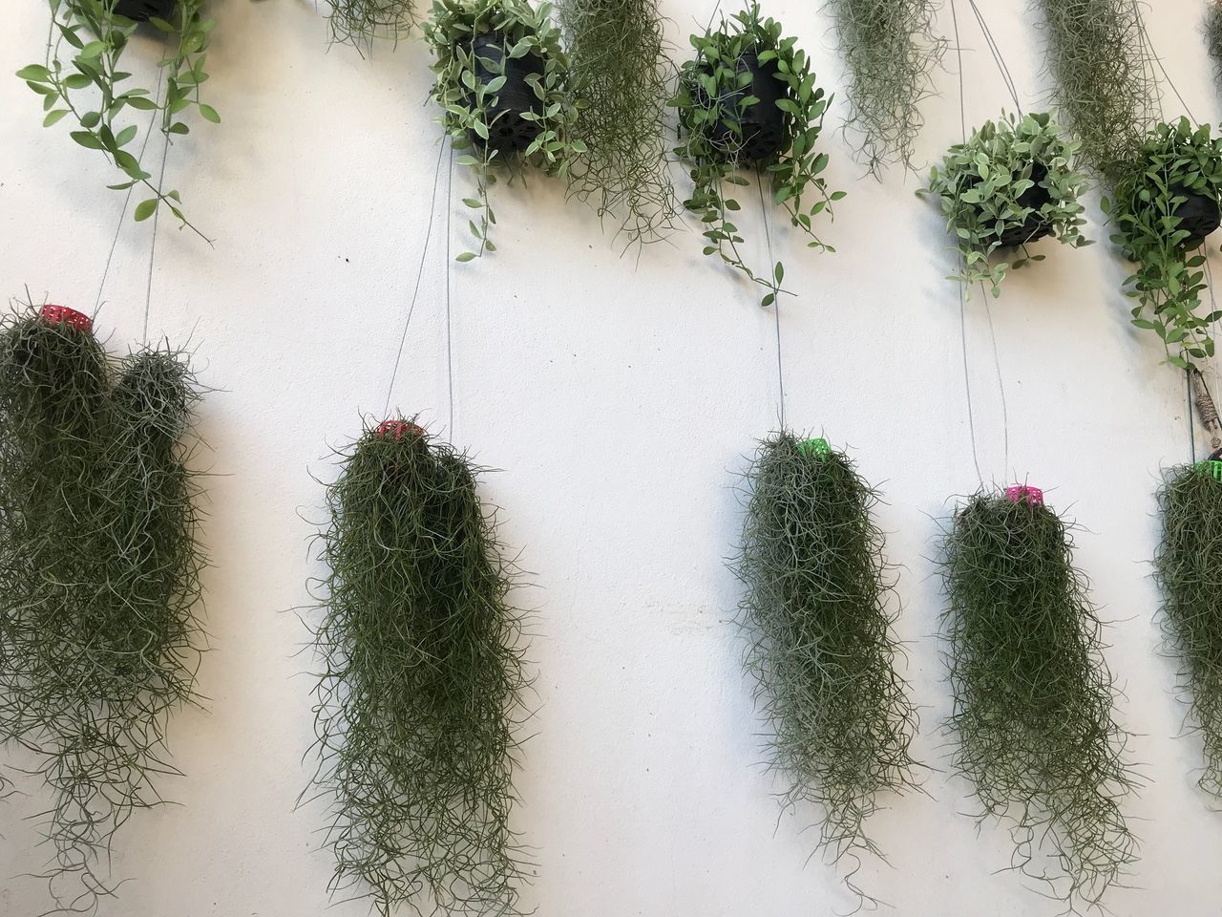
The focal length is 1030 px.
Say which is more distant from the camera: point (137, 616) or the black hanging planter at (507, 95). black hanging planter at (507, 95)
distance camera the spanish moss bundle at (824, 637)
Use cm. 96.0
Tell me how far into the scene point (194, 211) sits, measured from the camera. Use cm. 91.3
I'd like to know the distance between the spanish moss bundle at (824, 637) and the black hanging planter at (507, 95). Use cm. 58.6
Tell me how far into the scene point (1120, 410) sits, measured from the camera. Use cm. 125.1
